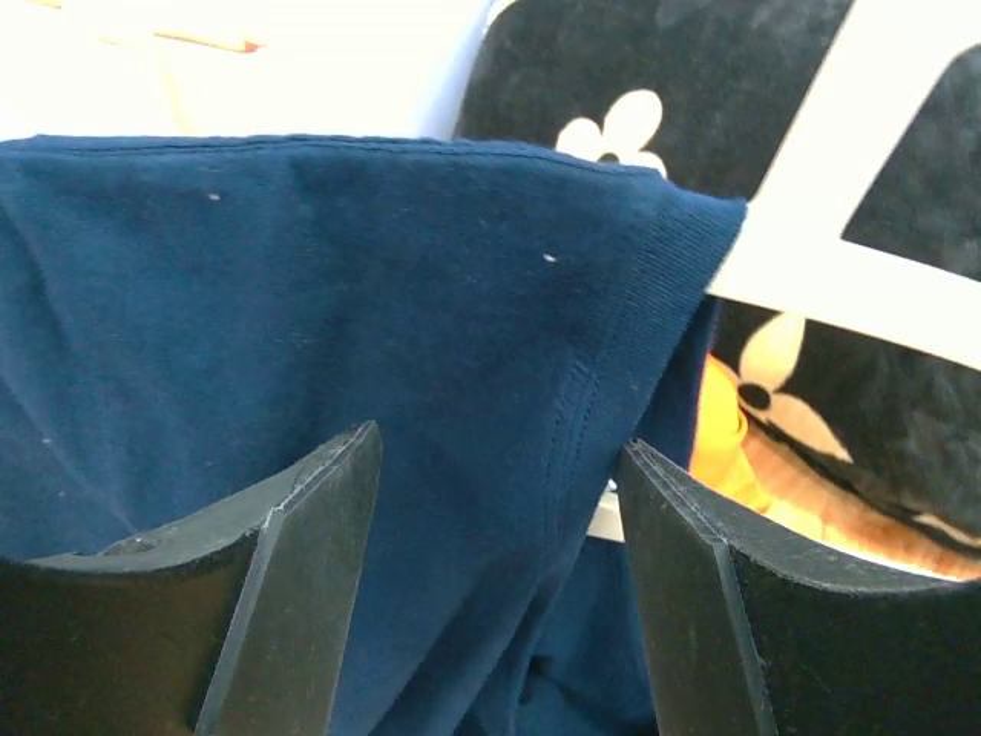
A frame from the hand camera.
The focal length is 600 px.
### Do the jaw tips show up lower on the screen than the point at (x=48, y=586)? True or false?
False.

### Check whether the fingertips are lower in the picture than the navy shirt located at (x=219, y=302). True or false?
True.

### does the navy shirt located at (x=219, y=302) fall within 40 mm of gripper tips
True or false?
False.

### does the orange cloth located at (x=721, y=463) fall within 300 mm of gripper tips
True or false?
True.

